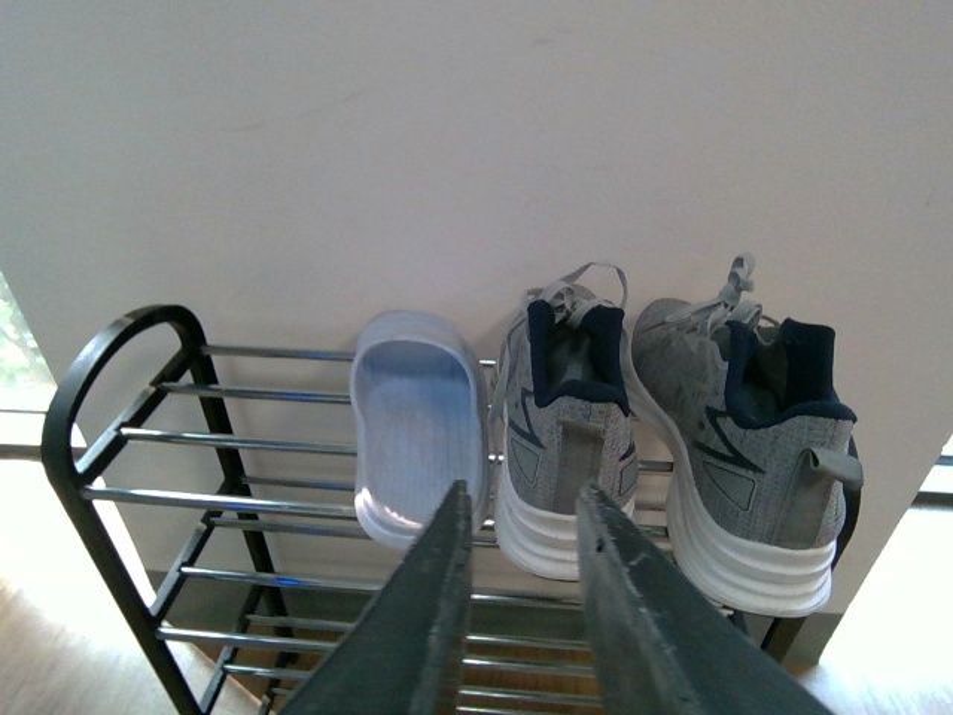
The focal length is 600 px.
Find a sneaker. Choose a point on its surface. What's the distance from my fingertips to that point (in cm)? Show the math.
Where the fingertips would meet: at (523, 497), depth ≈ 10.0 cm
Sneaker: at (733, 388), depth ≈ 30.8 cm
Forward = object depth − fingertip depth = 30.8 − 10.0 = 20.8 cm
Right of the fingertips ≈ 12.6 cm
Down from the fingertips ≈ -1.0 cm
Total distance = √(forward² + right² + down²) = √(20.8² + 12.6² + (-1.0)²) = 24.3 cm
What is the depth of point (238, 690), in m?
0.73
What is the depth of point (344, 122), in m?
0.45
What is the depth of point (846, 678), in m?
0.87
